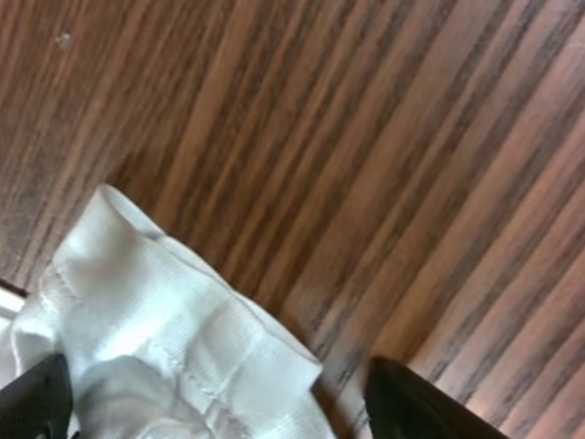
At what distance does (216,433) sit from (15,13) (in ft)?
0.280

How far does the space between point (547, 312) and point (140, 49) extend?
9.0cm

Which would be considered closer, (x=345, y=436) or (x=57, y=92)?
(x=57, y=92)

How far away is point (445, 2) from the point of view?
77 mm

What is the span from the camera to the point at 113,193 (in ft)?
0.284

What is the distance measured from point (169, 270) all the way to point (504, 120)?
65mm

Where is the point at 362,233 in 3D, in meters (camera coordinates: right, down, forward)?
(0.013, 0.003, 0.090)

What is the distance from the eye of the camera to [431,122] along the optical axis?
0.273 ft

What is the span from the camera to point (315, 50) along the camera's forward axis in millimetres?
79

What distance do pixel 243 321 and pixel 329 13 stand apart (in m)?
0.058

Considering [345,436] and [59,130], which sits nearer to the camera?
[59,130]

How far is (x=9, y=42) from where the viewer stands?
0.078 meters

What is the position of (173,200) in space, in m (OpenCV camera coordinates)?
(-0.023, -0.004, 0.088)

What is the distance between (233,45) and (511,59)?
4.6 cm

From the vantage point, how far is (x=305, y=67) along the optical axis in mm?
80

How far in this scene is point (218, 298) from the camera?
0.089 meters

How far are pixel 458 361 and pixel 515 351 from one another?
0.42 inches

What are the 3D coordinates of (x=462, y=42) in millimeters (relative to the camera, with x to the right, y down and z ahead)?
(27, -29, 79)

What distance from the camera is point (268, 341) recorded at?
9.1 centimetres

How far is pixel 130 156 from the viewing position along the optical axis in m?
0.085
